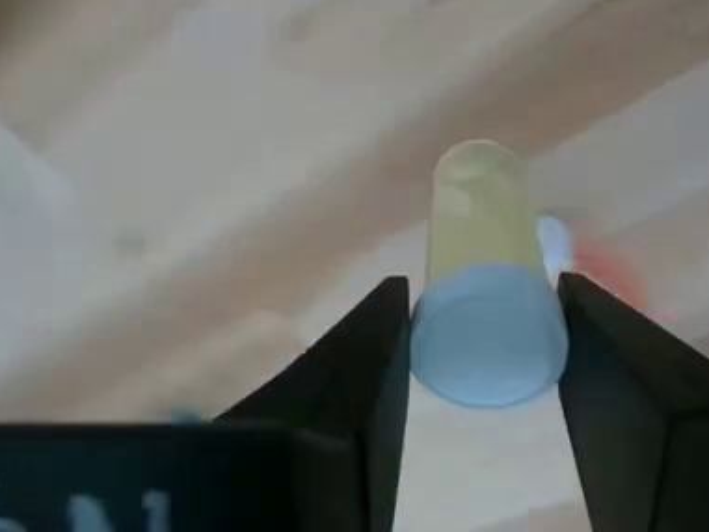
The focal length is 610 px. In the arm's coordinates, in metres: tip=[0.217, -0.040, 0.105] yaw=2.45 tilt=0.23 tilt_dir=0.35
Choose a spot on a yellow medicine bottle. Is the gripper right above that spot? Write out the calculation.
Yellow medicine bottle: at (475, 216)
Going straight down, the gripper lands at: (472, 303)
Gap right in the image ≈ -0.001 m
Gap up in the image ≈ 0.016 m
Image right, in the arm's axes = (cos(yaw), sin(yaw)) = (cos(2.45), sin(2.45)) = (-0.770, 0.638)
Image up, in the arm's axes = (-sin(yaw), cos(yaw)) = (-0.638, -0.770)
Move = gap right · image right + gap up · image up = -0.001 · (-0.770, 0.638) + 0.016 · (-0.638, -0.770) = (-0.009, -0.013) m
Target = tip + move = (0.217, -0.040) + (-0.009, -0.013) = (0.208, -0.053) m
Distance to move = √((-0.009)² + (-0.013)²) = 0.016 m
Lined up (within 0.02 m)? 0.016 < 0.02, so yes
